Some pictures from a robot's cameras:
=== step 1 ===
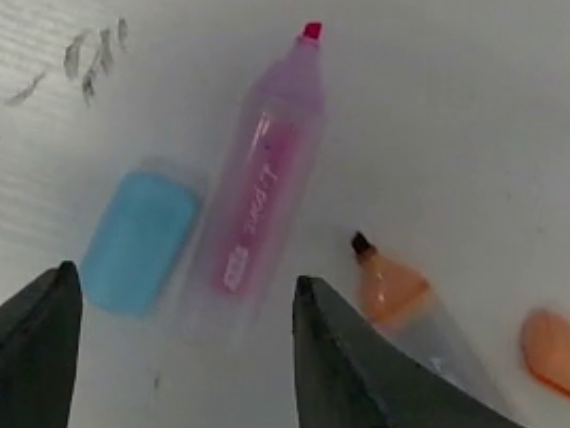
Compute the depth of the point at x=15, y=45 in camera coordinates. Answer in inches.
9.4 inches
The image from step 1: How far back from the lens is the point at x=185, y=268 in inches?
10.0 inches
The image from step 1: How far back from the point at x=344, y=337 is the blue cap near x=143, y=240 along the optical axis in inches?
5.1 inches
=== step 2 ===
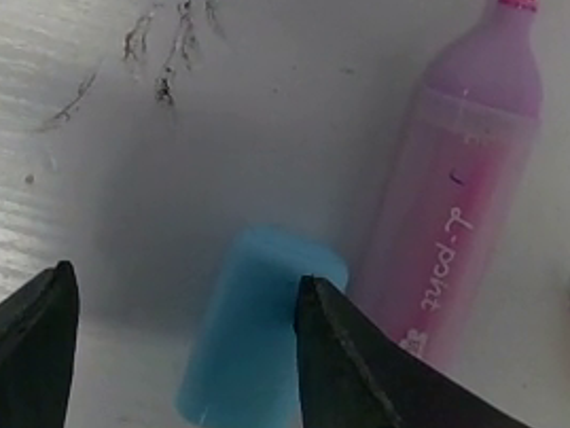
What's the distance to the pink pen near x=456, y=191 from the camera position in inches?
6.2 inches
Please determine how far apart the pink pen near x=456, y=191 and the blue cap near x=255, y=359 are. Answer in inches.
1.9 inches
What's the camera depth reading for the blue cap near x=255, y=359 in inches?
6.3 inches
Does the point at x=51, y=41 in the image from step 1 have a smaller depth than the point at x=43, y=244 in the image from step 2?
nope
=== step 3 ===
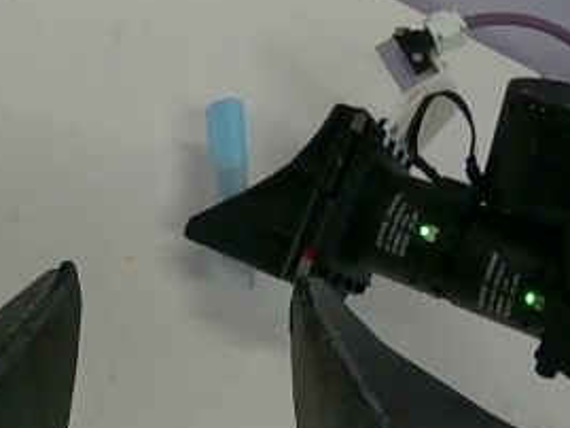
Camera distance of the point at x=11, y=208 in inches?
18.4 inches
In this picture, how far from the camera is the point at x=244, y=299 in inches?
22.3 inches
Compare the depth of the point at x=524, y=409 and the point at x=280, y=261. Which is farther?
the point at x=524, y=409
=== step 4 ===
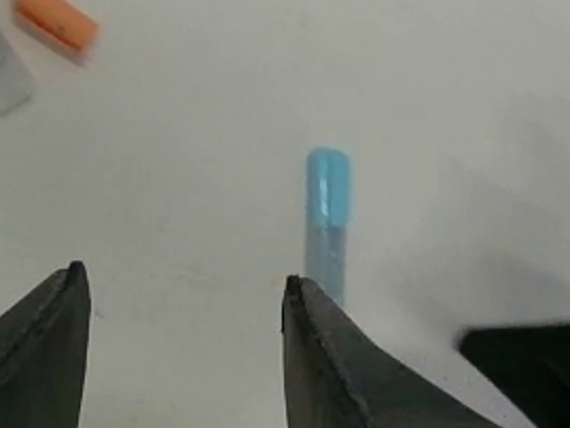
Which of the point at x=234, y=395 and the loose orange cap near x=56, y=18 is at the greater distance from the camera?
the point at x=234, y=395
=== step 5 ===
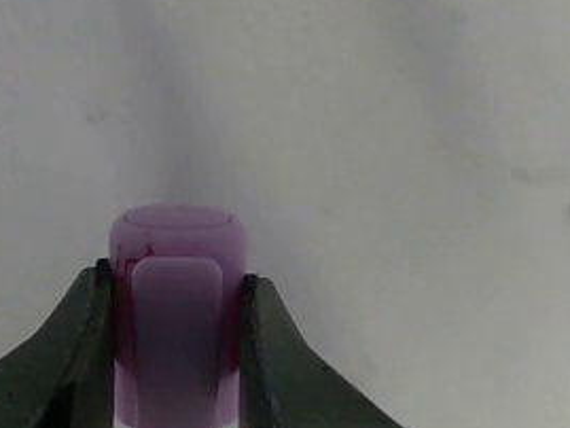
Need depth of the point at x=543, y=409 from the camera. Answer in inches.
10.1 inches
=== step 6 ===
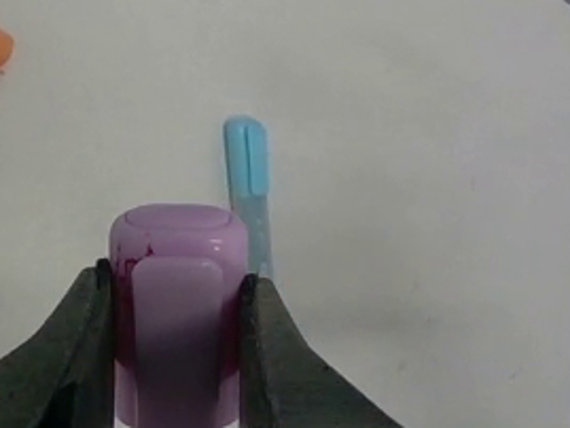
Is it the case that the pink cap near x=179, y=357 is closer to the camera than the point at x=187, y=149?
yep
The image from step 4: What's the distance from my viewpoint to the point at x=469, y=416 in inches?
3.5 inches
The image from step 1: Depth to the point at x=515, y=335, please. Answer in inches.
11.1 inches
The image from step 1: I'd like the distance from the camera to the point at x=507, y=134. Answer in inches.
10.6 inches
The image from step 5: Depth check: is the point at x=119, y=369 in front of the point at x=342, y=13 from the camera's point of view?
yep
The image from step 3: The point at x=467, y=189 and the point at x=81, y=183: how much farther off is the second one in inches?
2.9 inches
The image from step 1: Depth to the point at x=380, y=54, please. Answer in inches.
10.2 inches
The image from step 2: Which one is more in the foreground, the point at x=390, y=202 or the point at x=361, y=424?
the point at x=361, y=424
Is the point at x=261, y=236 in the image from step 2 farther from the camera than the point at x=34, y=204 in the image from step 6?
nope
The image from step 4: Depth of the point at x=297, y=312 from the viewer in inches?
5.2 inches
